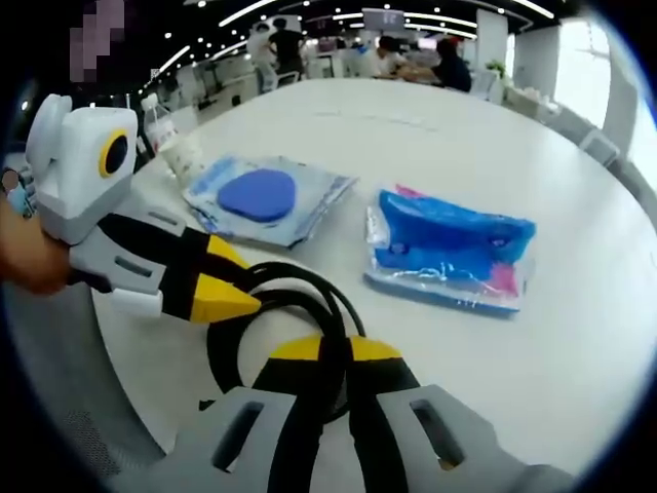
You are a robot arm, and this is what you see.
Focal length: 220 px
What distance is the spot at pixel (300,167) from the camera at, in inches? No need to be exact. Maybe 10 in.
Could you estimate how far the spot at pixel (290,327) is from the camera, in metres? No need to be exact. Its depth is about 0.14 m.
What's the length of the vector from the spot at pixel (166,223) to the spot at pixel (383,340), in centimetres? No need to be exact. Close to 17 cm.
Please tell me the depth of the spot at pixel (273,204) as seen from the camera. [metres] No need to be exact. It's roughly 0.22 m from the lens.
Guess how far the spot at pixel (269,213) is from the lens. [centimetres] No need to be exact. It's 21 cm away.
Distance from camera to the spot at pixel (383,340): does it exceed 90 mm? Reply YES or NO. YES
